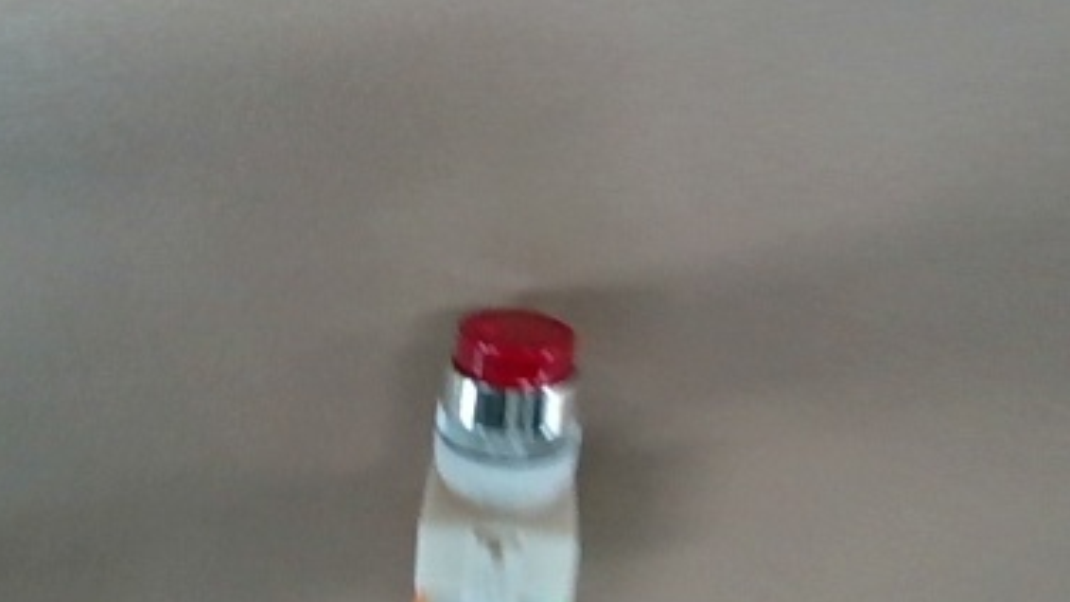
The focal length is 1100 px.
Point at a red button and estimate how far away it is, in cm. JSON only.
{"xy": [512, 347], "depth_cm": 21.8}
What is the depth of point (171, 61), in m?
0.219
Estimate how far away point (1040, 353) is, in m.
0.231
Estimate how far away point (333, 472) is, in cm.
24.5
